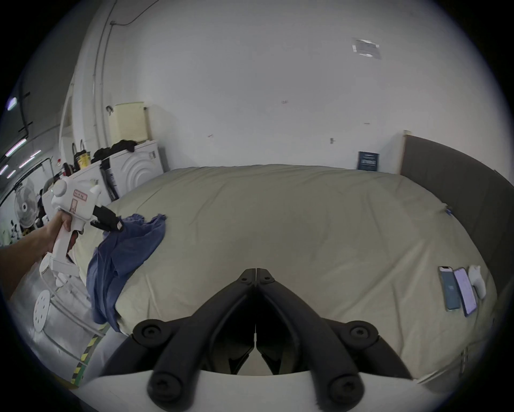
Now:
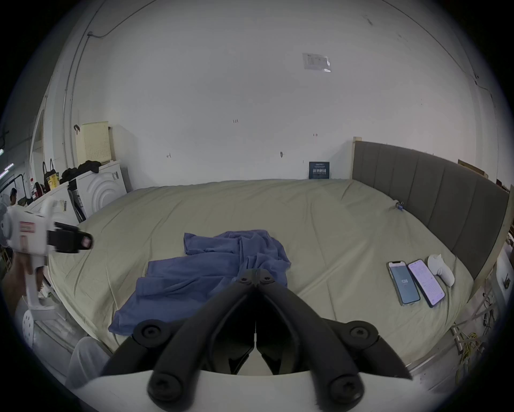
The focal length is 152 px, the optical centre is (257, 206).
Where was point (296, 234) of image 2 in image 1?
[359, 228]
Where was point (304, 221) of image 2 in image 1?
[364, 214]
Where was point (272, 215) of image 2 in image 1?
[330, 204]
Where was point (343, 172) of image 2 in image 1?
[391, 166]
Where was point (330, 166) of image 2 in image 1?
[379, 159]
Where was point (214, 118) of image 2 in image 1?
[260, 99]
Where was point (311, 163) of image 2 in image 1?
[360, 153]
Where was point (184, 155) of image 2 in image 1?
[227, 136]
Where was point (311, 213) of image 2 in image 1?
[369, 206]
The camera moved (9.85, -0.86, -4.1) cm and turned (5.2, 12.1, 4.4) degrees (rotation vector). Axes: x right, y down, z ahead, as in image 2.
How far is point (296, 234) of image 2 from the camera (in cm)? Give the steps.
Match in image 1: (359, 228)
Lens distortion: too large to triangulate
Depth by eye ≈ 48.6 cm
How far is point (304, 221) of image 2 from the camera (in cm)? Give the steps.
Match in image 1: (364, 214)
Lens distortion: too large to triangulate
Depth by eye ≈ 55.2 cm
